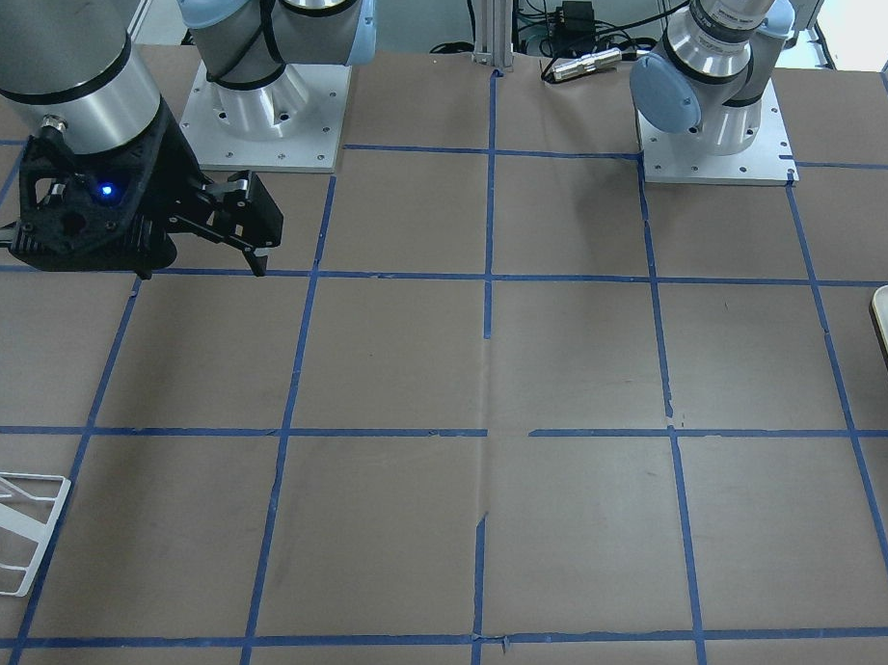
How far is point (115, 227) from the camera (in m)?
0.383
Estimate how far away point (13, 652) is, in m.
0.705
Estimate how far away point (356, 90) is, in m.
1.154
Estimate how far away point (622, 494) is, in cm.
82.2
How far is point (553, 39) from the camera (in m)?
2.242
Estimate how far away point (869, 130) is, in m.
1.157
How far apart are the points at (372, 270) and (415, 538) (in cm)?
39.0
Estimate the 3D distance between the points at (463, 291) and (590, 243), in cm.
20.8
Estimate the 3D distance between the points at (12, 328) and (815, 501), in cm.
106.8
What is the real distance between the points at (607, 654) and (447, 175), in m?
0.717
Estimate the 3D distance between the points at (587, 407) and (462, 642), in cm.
31.5
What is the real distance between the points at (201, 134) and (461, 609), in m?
0.839
